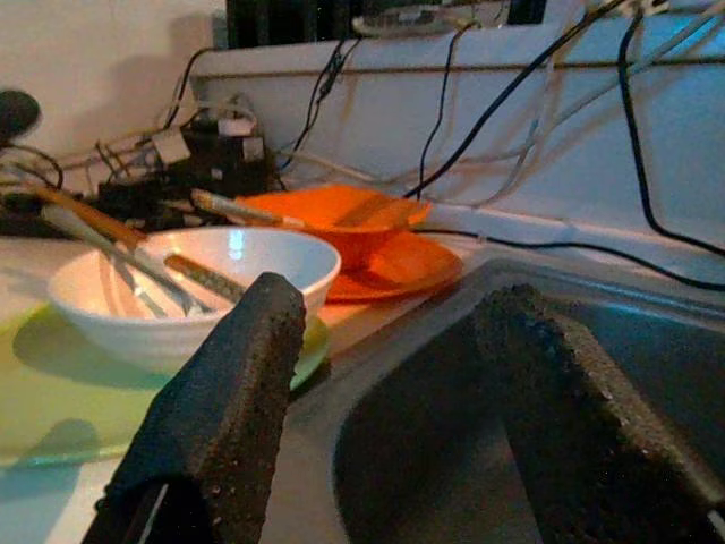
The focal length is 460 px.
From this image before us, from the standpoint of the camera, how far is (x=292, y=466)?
0.210m

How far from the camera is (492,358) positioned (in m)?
0.096

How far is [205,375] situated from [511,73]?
49.5 cm

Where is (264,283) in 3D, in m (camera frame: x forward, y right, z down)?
(0.096, -0.020, 0.004)

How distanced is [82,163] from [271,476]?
790 mm

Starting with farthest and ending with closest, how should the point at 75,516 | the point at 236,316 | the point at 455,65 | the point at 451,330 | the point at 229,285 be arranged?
the point at 455,65
the point at 451,330
the point at 229,285
the point at 75,516
the point at 236,316

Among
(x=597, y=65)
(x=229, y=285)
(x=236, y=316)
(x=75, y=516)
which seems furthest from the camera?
(x=597, y=65)

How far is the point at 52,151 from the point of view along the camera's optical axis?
2.230 ft

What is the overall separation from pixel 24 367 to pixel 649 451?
329 mm

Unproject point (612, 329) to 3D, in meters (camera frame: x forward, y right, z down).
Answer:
(0.396, 0.220, 0.056)

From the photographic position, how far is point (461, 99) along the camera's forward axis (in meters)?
0.514

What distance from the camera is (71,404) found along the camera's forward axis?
0.242 meters

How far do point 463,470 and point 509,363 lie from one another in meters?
0.351

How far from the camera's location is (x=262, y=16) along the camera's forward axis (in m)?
0.725

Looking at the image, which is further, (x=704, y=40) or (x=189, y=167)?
(x=189, y=167)

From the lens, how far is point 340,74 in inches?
24.25

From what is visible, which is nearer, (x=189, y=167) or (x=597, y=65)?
(x=597, y=65)

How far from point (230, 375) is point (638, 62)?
437mm

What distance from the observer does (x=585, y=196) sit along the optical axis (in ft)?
1.550

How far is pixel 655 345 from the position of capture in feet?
1.245

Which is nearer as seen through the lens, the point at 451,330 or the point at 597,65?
the point at 451,330

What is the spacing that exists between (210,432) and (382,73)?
0.581 metres

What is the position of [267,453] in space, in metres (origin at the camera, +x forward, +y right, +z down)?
(0.072, -0.015, 0.030)
